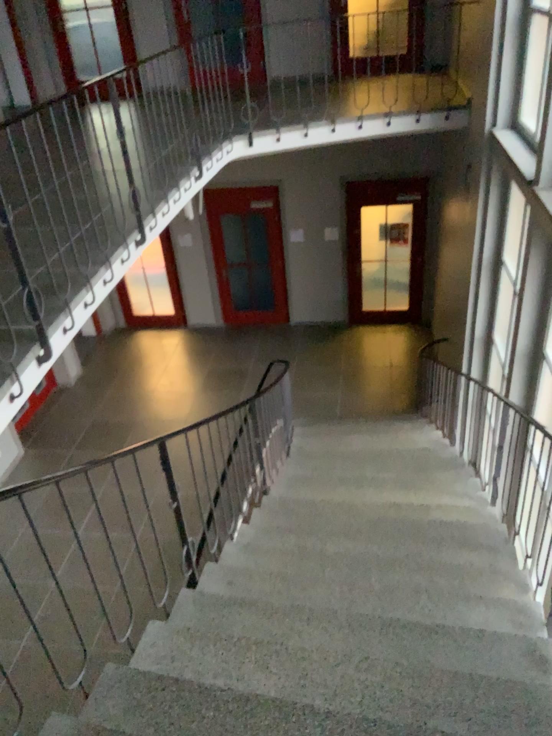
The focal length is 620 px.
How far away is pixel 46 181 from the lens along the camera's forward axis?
2.89 meters

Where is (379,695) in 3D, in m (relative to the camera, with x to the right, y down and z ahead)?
(0.37, 1.17, 2.15)

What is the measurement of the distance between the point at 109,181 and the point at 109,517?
2.19 m

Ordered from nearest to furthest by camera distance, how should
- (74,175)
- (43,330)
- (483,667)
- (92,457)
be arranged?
(92,457), (483,667), (43,330), (74,175)

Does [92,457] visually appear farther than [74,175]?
No

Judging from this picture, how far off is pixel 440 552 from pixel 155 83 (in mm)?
3474

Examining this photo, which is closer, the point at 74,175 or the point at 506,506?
the point at 74,175

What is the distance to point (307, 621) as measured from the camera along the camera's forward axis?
264cm

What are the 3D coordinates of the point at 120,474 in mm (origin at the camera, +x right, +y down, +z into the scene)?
(-571, 424, 2285)

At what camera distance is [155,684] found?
2.13 m

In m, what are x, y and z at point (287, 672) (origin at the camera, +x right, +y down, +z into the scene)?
(0.05, 1.15, 2.26)

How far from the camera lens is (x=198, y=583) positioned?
2.91 m

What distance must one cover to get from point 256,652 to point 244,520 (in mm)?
1577

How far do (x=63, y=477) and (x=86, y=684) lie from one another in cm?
72

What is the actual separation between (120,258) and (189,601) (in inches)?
85.9

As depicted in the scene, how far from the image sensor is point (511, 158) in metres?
4.62

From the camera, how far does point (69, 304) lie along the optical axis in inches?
123

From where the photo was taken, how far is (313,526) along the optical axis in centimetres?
386

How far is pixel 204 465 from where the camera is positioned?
10.5ft

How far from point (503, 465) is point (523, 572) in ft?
2.65

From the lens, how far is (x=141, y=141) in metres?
4.04

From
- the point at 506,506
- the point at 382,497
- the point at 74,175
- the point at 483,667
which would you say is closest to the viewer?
the point at 483,667
